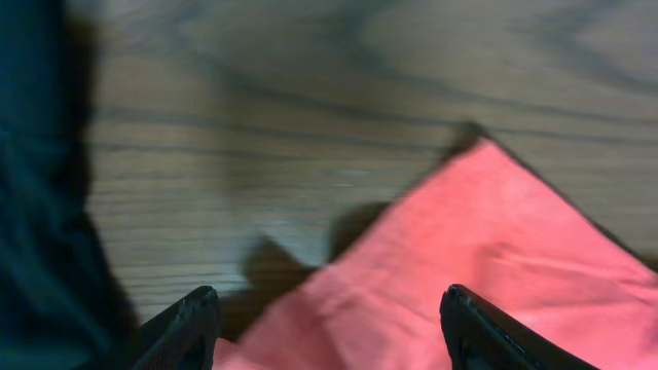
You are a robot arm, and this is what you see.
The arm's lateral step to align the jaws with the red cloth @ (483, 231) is seventy-nine millimetres to the right.
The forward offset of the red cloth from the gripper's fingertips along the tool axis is seventy-four millimetres.
